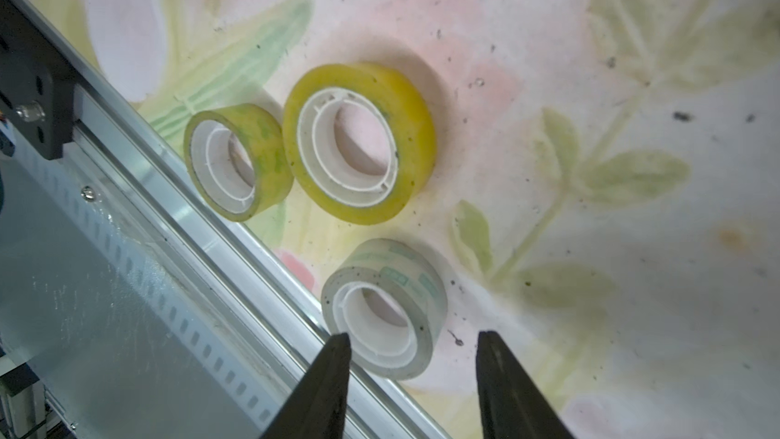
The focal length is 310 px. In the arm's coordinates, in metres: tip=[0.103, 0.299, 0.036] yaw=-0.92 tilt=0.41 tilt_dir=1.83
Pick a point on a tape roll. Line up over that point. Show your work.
Tape roll: pixel (400, 285)
Spot straight below the gripper: (423, 325)
Error right in the picture ≈ -0.008 m
Error up in the picture ≈ 0.012 m
Picture right, in the arm's axes = (cos(yaw), sin(yaw)) = (cos(-0.92), sin(-0.92)) = (0.606, -0.796)
Picture up, in the arm's axes = (-sin(yaw), cos(yaw)) = (0.796, 0.606)
Move = error right × picture right + error up × picture up = -0.008 × (0.606, -0.796) + 0.012 × (0.796, 0.606) = (0.005, 0.014) m
Target = tip + move = (0.103, 0.299) + (0.005, 0.014) = (0.108, 0.313) m
Distance to move = √(0.005² + 0.014²) = 0.015 m
Lined up before moving (within 0.02 m)? 0.015 < 0.02, so yes
